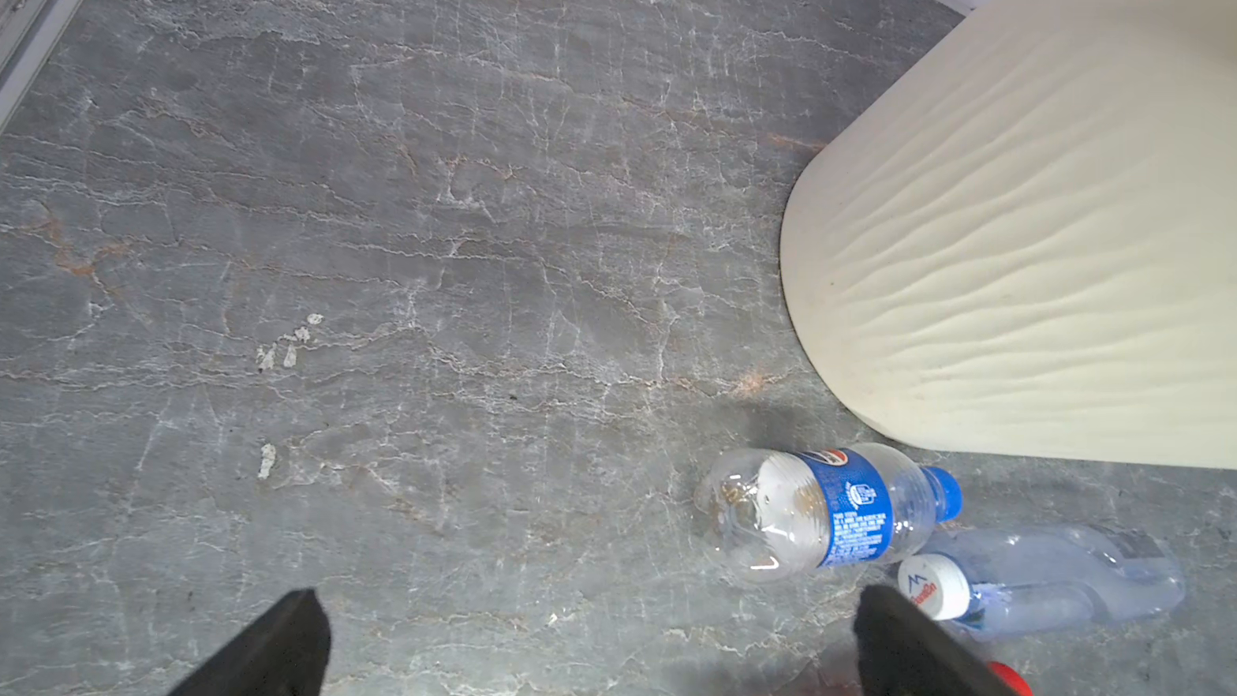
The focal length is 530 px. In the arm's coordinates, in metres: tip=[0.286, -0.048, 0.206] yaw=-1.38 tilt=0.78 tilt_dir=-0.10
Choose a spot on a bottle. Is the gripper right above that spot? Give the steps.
Bottle: pixel (840, 507)
Where the gripper would land: (469, 531)
Error right in the image: about 0.178 m
Error up in the image: about 0.011 m
Image right, in the arm's axes = (cos(yaw), sin(yaw)) = (cos(-1.38), sin(-1.38)) = (0.190, -0.982)
Image up, in the arm's axes = (-sin(yaw), cos(yaw)) = (0.982, 0.190)
Move = error right * image right + error up * image up = 0.178 * (0.190, -0.982) + 0.011 * (0.982, 0.190) = (0.045, -0.173) m
Target = tip + move = (0.286, -0.048) + (0.045, -0.173) = (0.331, -0.221) m
Length of the move = sqrt(0.045^2 + (-0.173)^2) = 0.179 m
Lined up (within 0.02 m)? 0.179 >= 0.02, so no
